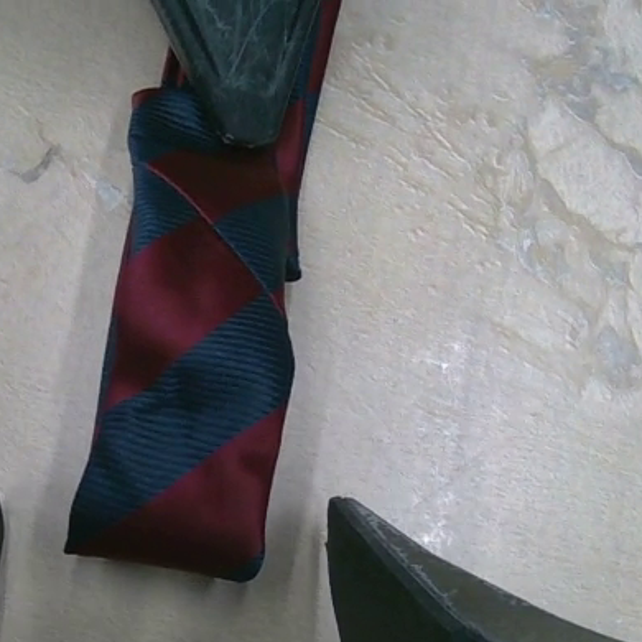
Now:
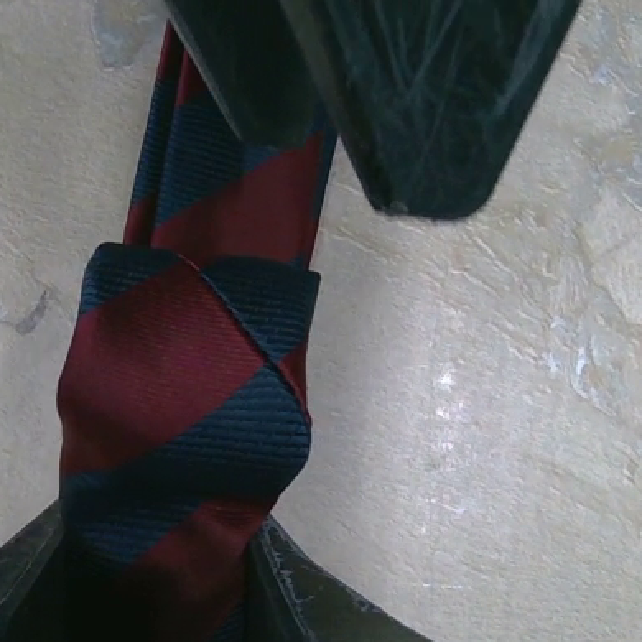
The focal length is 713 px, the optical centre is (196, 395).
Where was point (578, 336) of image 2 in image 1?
[525, 220]
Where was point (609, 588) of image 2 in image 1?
[553, 439]
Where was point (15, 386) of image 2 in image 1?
[16, 226]
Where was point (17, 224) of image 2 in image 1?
[30, 93]
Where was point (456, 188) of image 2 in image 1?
moved
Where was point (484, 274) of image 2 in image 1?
[442, 162]
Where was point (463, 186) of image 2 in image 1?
moved
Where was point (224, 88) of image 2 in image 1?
moved
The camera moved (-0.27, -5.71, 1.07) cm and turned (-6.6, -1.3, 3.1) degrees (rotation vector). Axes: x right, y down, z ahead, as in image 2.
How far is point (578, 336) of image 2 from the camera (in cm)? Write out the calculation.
In image 1: (525, 220)
Lens distortion: small
Without the rotation = (525, 220) rotated by (6.6, 1.3, -3.1) degrees = (545, 108)
Parallax in y = 108 - 336 = -228 px
Pixels from centre = 108 - 395 = -287 px
Depth = (focal length × move down - pixels from centre × move ahead) / parallax = (713 × (-5.71) - (-287) × 1.07) / (-228) = (-4071.23 - (-307.09)) / (-228) = -3764.14 / (-228) = 16.5 cm
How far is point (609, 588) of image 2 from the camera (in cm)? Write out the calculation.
In image 1: (553, 439)
Lens distortion: small
Without the rotation = (553, 439) rotated by (6.6, 1.3, -3.1) degrees = (574, 337)
Parallax in y = 337 - 588 = -251 px
Pixels from centre = 337 - 395 = -58 px
Depth = (focal length × move down - pixels from centre × move ahead) / parallax = (713 × (-5.71) - (-58) × 1.07) / (-251) = (-4071.23 - (-62.06)) / (-251) = -4009.17 / (-251) = 16.0 cm
